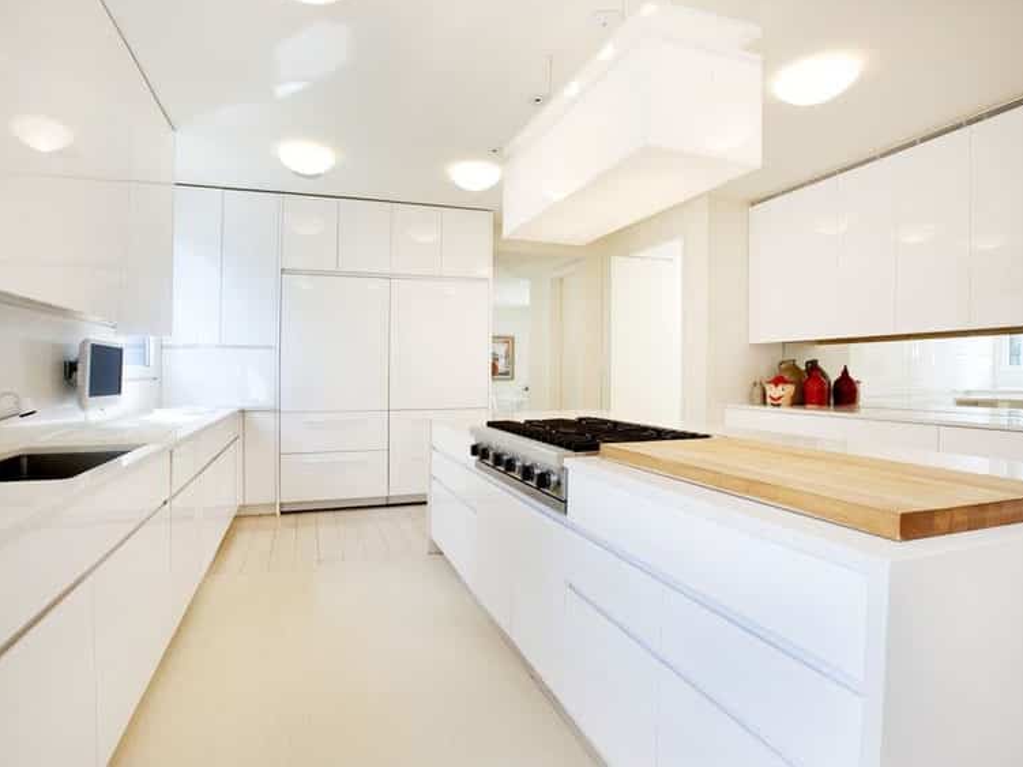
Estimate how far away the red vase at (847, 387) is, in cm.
388.5
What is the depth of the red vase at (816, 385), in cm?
400.4
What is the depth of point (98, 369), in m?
2.82
